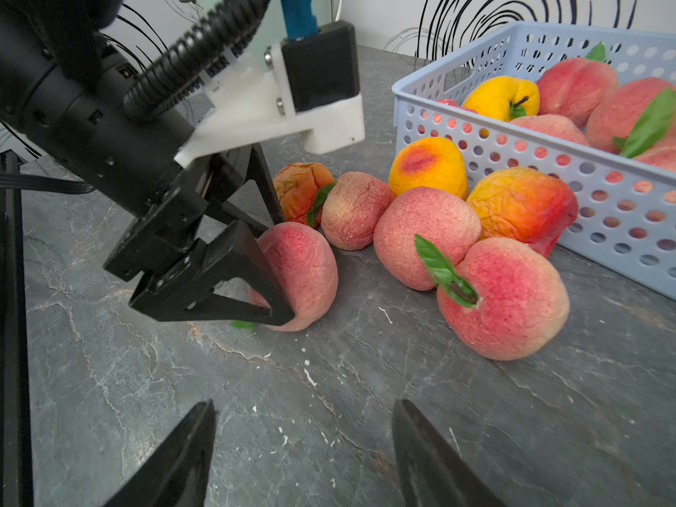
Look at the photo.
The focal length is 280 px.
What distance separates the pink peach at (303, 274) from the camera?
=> ~18.3 centimetres
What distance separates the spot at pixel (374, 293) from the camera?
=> ~24.2 centimetres
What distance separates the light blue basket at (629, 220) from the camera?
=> ~22.2 centimetres
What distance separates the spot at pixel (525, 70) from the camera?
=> ~42.2 centimetres
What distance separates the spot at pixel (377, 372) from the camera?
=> ~20.2 centimetres
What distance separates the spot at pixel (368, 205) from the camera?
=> ~23.8 centimetres
